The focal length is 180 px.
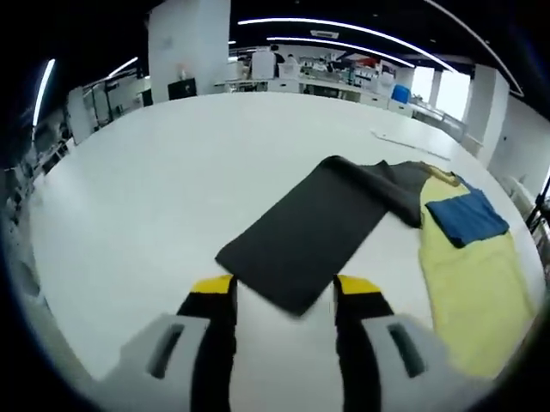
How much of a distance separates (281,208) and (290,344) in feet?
0.459

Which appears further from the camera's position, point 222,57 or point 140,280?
point 222,57

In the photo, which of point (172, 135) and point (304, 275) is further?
point (172, 135)

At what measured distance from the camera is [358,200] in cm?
21.8

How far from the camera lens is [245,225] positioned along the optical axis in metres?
0.182

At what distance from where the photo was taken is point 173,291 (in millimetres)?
121

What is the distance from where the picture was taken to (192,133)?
1.286ft

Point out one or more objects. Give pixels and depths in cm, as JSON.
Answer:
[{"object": "dark sleeve", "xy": [301, 245], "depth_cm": 16.7}, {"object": "white counter", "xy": [130, 188], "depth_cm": 22.3}, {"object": "brown collar", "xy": [438, 175], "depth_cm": 28.3}]

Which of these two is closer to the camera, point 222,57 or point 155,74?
point 155,74

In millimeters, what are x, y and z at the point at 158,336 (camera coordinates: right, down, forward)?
(-52, 55, 46)

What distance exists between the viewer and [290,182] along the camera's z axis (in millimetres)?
240

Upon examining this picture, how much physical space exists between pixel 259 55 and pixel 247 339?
238.5 centimetres

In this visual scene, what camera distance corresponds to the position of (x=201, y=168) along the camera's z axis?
10.38 inches

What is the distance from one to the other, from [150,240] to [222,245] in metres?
0.087

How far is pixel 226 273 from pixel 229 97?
0.904 metres

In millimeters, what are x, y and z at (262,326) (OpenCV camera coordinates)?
(-15, 89, 110)

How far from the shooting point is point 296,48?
432.6 centimetres

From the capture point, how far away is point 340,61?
4.359 metres
